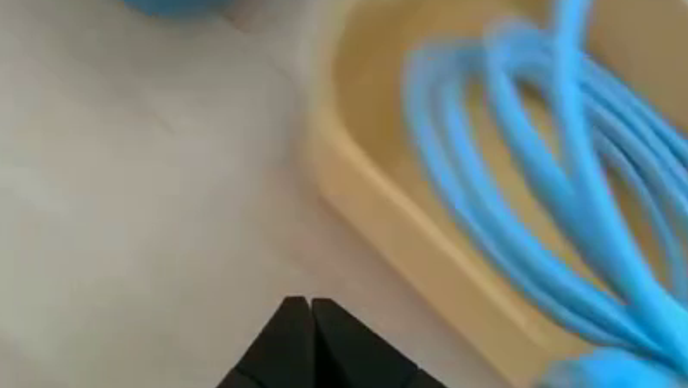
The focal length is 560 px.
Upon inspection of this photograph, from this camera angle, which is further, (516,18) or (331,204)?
(516,18)

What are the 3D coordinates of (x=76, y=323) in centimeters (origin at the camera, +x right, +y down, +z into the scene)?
(-9.5, 4.6, 18.5)

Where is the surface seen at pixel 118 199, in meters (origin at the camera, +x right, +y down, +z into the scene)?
(-0.083, 0.002, 0.197)

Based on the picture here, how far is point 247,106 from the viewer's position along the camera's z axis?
0.218m

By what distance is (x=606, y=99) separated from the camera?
238 mm

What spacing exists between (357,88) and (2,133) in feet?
0.446

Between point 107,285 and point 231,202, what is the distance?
0.055m

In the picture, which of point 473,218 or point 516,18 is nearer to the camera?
point 473,218

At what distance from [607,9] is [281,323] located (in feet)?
0.666

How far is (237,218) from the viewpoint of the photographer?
0.209 metres

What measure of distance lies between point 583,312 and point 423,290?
2.74 inches

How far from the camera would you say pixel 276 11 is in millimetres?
230

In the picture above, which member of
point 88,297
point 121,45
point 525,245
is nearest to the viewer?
point 525,245

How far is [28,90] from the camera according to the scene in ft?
0.643

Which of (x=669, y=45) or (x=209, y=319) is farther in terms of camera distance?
(x=669, y=45)

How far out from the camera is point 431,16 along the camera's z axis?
24.3 cm

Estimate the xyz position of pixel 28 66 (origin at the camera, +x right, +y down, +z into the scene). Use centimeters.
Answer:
(-11.8, -4.8, 19.8)

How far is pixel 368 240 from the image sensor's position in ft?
0.723

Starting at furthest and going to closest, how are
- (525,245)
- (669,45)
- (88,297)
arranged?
(669,45) → (88,297) → (525,245)

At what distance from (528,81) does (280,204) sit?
0.110 m

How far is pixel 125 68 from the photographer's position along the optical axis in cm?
20.8

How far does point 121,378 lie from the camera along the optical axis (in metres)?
0.185

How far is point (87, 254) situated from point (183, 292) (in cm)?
3.8
